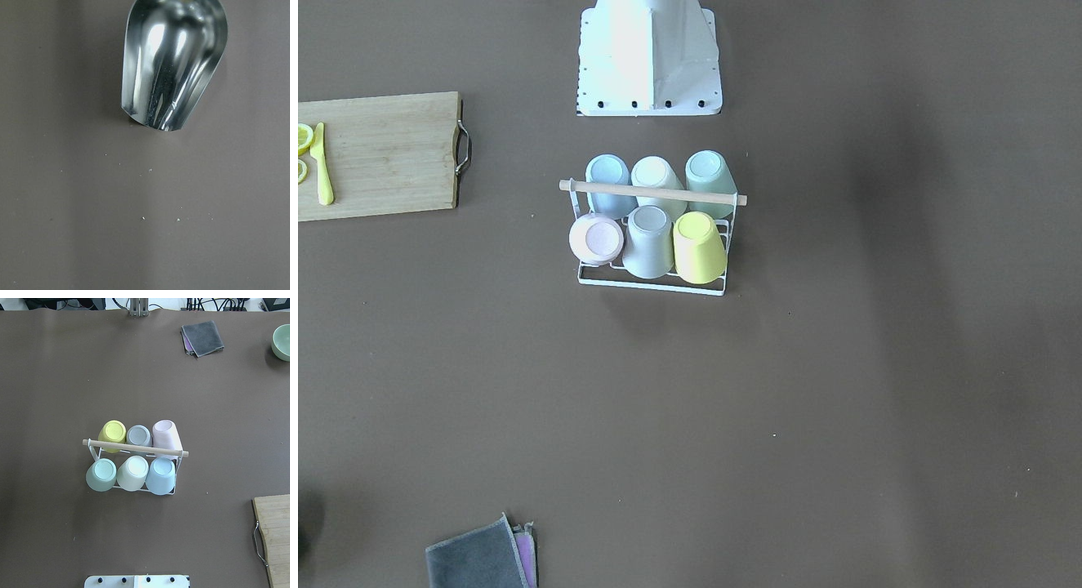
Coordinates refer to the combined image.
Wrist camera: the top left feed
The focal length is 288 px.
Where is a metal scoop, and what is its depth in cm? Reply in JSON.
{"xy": [175, 60], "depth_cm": 29.2}
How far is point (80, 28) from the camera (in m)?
0.315
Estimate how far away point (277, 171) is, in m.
0.320
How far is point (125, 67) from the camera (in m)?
0.287
